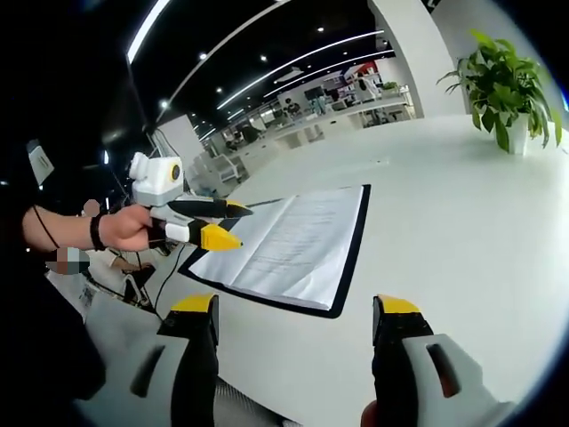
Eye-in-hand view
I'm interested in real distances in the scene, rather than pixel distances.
(1) The spot at (391, 283) from the spot at (300, 213), distance?
Solution: 0.26m
(2) Tell me how far into the scene the spot at (372, 84) sits, measured from the camera.
Solution: 3.34m
(3) Ranking the spot at (300, 213) and the spot at (272, 154) by distance from the camera, which comes out farther?
Solution: The spot at (272, 154)
